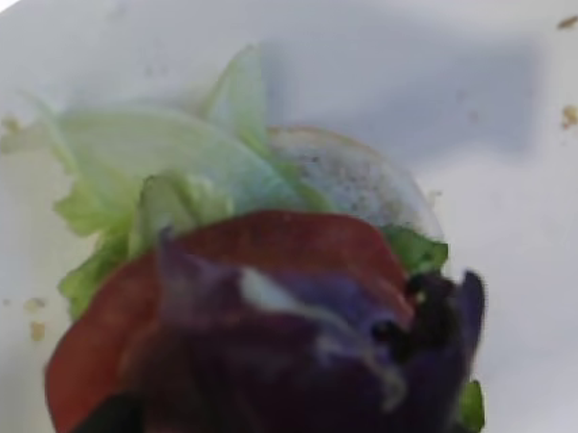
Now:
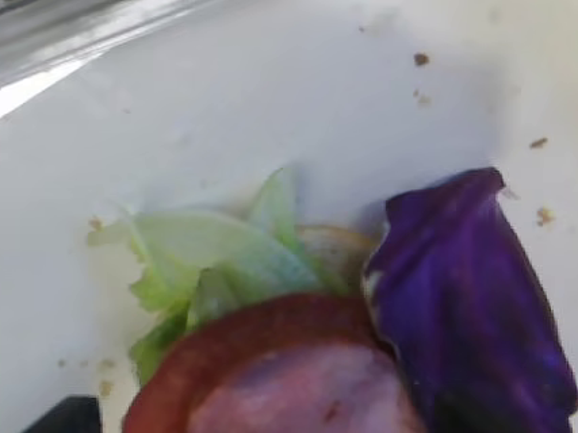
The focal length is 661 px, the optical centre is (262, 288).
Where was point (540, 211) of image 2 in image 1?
[567, 110]
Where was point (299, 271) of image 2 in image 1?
[271, 182]
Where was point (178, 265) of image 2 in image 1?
[115, 176]
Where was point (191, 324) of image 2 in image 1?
[134, 249]
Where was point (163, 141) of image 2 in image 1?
[93, 13]
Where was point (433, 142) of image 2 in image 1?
[439, 20]
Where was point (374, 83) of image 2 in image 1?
out of view
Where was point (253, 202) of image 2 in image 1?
[212, 95]
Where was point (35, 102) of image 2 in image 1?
out of view
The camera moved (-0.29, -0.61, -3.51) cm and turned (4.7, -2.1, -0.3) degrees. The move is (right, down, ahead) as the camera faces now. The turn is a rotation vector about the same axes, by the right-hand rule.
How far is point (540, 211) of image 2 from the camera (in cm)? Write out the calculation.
Same point in image 1: (567, 110)
Lens distortion: small
Corrected for the turn = (567, 110) rotated by (-4.7, 2.1, 0.3) degrees = (592, 166)
Shift in x = 592 - 540 = 52 px
Pixels from centre = 592 - 262 = 330 px
Depth = (focal length * move right - pixels from centre * move ahead) / shift = (661 * (-0.29) - 330 * (-3.51)) / 52 = (-191.69 - (-1158.3)) / 52 = 966.61 / 52 = 18.6 cm
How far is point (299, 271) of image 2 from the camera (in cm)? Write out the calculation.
Same point in image 1: (271, 182)
Lens distortion: small
Corrected for the turn = (271, 182) rotated by (-4.7, 2.1, 0.3) degrees = (295, 237)
Shift in y = 237 - 271 = -34 px
Pixels from centre = 237 - 288 = -51 px
Depth = (focal length * move down - pixels from centre * move ahead) / shift = (661 * (-0.61) - (-51) * (-3.51)) / (-34) = (-403.21 - 179.01) / (-34) = -582.22 / (-34) = 17.1 cm
